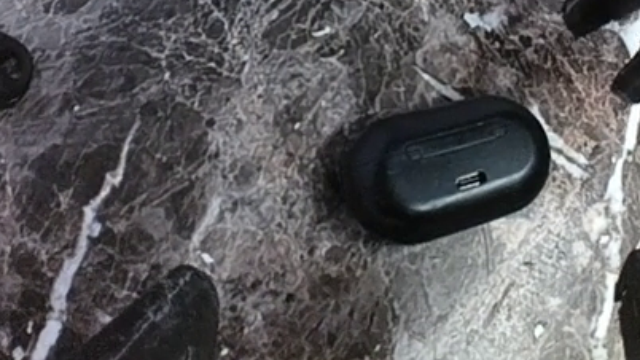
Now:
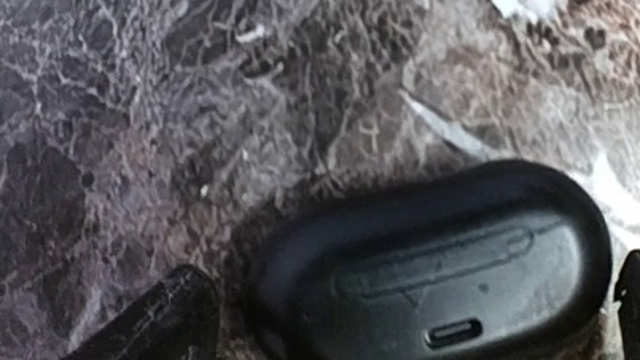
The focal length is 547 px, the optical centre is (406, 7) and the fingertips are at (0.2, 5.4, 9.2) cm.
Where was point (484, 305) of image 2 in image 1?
[485, 165]
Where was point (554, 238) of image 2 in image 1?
[519, 132]
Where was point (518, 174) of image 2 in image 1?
[495, 101]
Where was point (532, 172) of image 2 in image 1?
[503, 101]
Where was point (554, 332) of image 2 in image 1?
[523, 188]
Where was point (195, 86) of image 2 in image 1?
[287, 62]
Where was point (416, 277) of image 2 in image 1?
[448, 148]
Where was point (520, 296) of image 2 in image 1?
[503, 162]
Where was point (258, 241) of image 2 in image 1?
[334, 156]
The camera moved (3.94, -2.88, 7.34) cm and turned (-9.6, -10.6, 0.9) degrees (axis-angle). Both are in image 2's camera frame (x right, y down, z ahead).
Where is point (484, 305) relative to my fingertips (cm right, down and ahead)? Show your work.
Same point in image 1: (485, 165)
Lens distortion: too large to triangulate
Depth: about 7.9 cm
Right of the camera: about 1.3 cm
Down from the camera: about 4.8 cm
Offset = (right, down, depth) - fingertips = (1.3, 4.8, 7.9) - (0.2, 5.4, 9.2) = (1.1, -0.6, -1.3) cm
Would the fingertips close on that exact spot? maybe
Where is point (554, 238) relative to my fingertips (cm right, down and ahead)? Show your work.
Same point in image 1: (519, 132)
Lens distortion: significant, but it mostly cancels in the depth
Corrected for the turn = (519, 132) rotated by (9.6, 10.6, -0.9) degrees = (627, 40)
Parallax in y = 40 - 238 = -198 px
Pixels from centre = 40 - 7 = 33 px
Depth = (focal length * move down - pixels from centre * move ahead) / parallax = (547 * (-2.88) - 33 * 7.34) / (-198) = (-1575.36 - 242.22) / (-198) = -1817.58 / (-198) = 9.2 cm
Right of the camera: about 2.7 cm
Down from the camera: about 4.2 cm
Offset = (right, down, depth) - fingertips = (2.7, 4.2, 9.2) - (0.2, 5.4, 9.2) = (2.5, -1.2, 0.0) cm
Would the fingertips close on that exact spot? maybe
